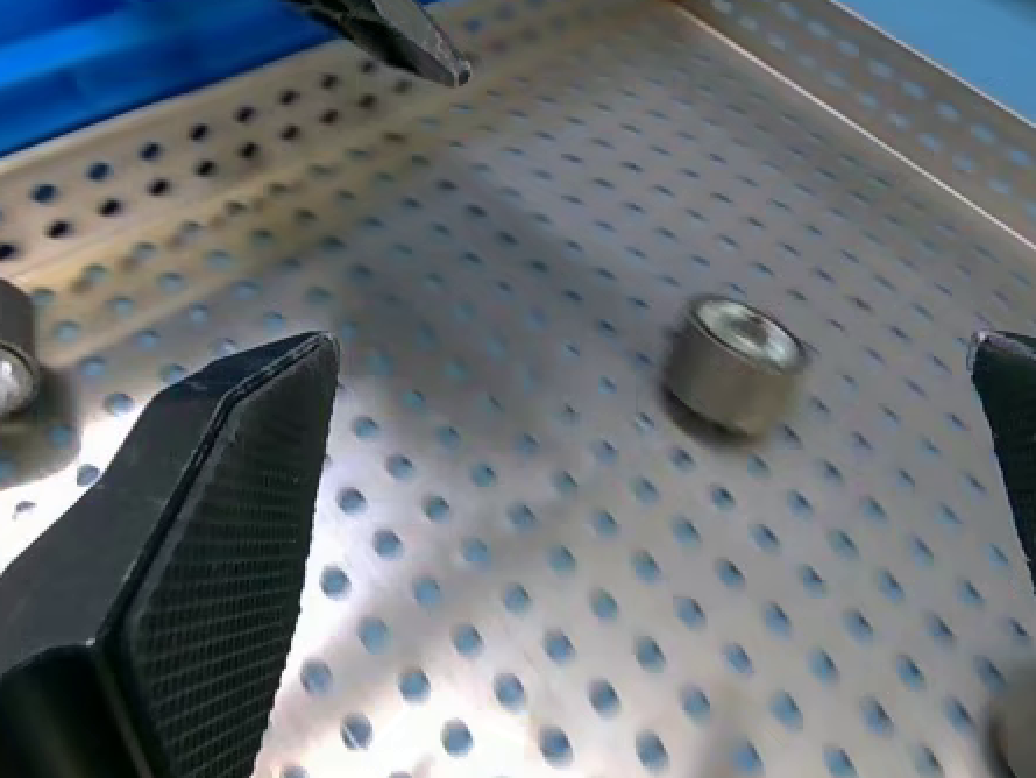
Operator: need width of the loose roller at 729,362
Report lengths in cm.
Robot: 4
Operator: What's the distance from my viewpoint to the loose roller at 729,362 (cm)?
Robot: 24
